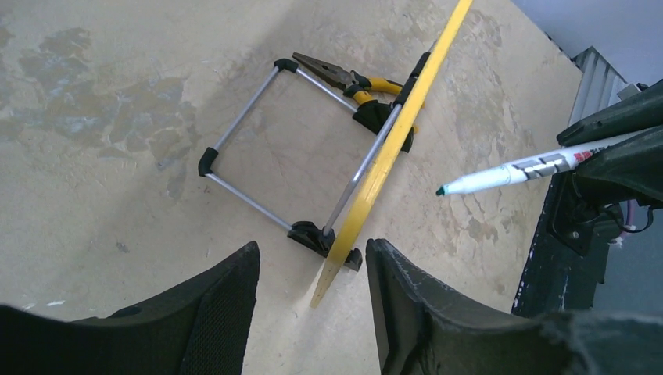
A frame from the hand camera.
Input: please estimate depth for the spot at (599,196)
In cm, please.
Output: 45.6 centimetres
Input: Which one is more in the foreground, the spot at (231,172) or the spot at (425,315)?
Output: the spot at (425,315)
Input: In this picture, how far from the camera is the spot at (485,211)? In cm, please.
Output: 41.1 centimetres
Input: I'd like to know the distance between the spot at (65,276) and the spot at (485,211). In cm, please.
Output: 41.8 centimetres
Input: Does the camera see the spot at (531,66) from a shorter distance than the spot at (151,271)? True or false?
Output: false
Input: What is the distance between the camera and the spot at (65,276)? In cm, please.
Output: 24.1 centimetres
